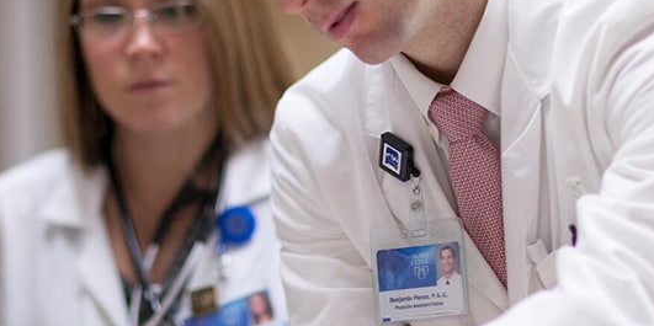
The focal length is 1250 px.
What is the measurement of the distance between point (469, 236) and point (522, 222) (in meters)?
0.08

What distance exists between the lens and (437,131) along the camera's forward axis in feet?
4.26

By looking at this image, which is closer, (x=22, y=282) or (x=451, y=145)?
(x=451, y=145)

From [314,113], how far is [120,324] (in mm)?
587

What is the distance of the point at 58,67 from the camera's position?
199 centimetres

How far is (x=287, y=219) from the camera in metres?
1.40

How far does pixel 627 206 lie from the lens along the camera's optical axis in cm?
100

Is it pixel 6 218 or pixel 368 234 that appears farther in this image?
pixel 6 218

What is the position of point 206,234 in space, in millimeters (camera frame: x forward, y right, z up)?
(1850, -179, -106)

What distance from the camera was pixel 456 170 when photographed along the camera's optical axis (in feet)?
4.19

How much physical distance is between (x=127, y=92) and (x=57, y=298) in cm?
33

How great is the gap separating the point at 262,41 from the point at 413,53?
69cm

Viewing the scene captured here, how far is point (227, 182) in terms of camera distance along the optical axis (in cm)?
188

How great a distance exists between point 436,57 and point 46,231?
887 millimetres

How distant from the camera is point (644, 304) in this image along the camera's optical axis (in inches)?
38.0

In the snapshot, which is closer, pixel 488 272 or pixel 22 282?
pixel 488 272

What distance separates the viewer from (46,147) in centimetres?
404

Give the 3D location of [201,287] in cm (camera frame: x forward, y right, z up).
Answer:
(180, -18, -18)

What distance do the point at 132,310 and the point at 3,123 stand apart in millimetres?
2405

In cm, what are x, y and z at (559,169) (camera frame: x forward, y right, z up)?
(120, 22, -1)

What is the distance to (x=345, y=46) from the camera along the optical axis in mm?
1225
